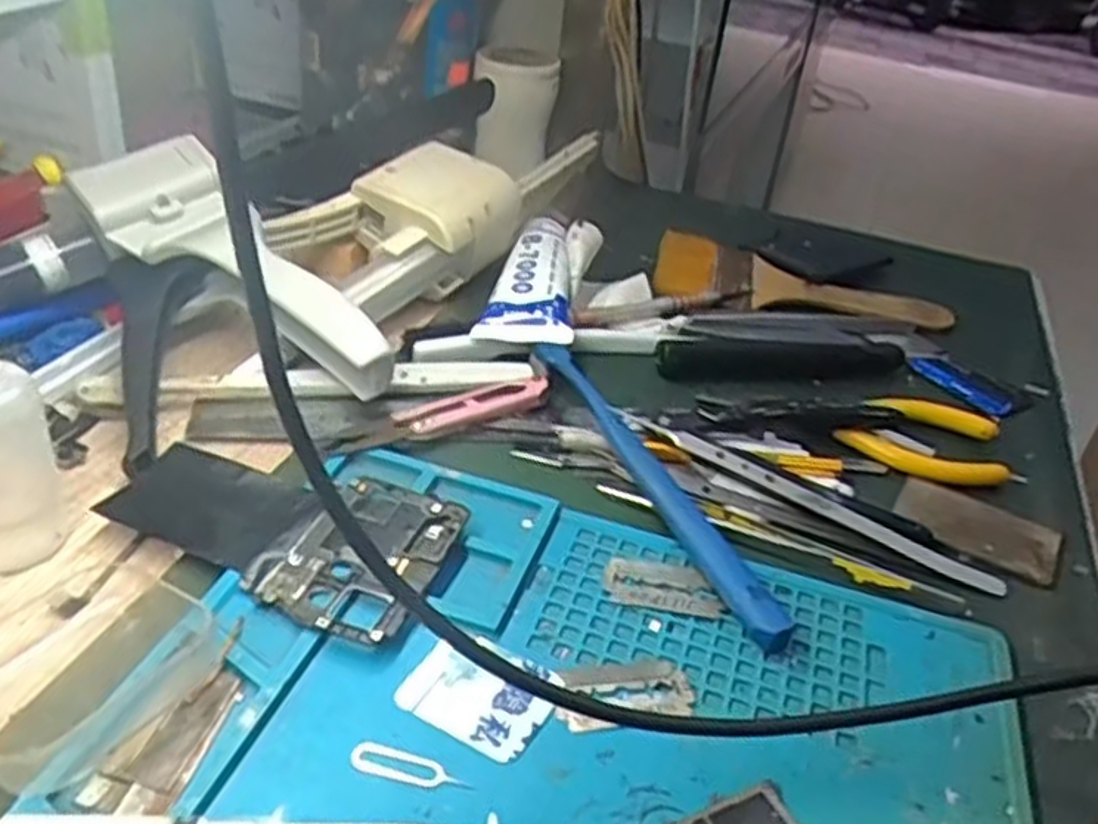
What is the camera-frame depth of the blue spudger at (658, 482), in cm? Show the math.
Edges: (536, 348), (785, 644)
Actual size across the view ≈ 14.8 cm
Size in the image = √((785 − 536)² + (644 − 348)²) = 387 px
Focal length ≈ 940 px
Depth = focal length × actual size / size in the image = 940 × 14.8 / 387 = 35.9 cm
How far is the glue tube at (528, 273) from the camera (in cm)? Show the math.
Edges: (534, 217), (533, 344)
Actual size across the view ≈ 6.4 cm
Size in the image = √((534 − 533)² + (344 − 217)²) = 127 px
Depth = focal length × actual size / size in the image = 940 × 6.4 / 127 = 47.4 cm
